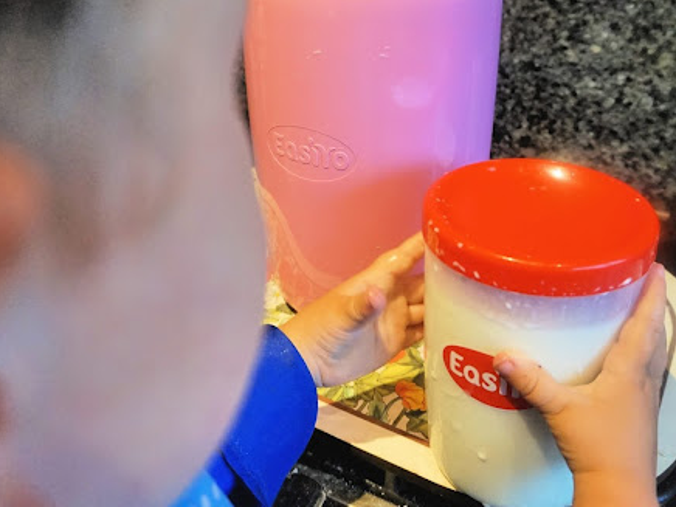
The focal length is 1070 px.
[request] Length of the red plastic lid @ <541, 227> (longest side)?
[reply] roughly 0.116 metres
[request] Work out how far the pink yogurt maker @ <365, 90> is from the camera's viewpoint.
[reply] roughly 0.615 metres
